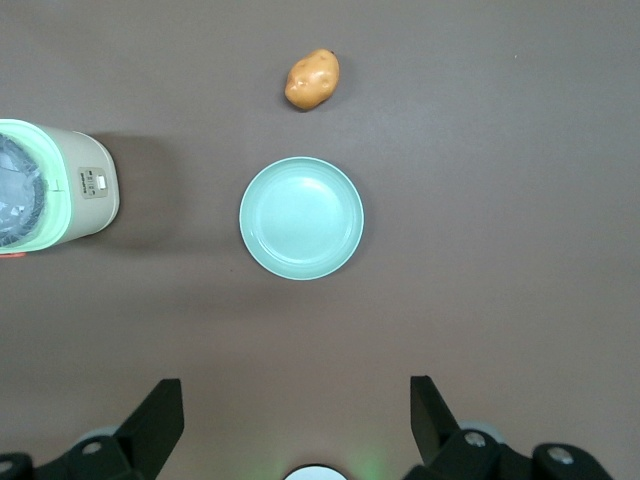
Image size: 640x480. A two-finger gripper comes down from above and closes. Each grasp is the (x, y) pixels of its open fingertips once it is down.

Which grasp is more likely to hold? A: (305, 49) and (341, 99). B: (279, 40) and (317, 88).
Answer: A

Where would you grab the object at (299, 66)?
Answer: [[298, 56], [327, 107]]

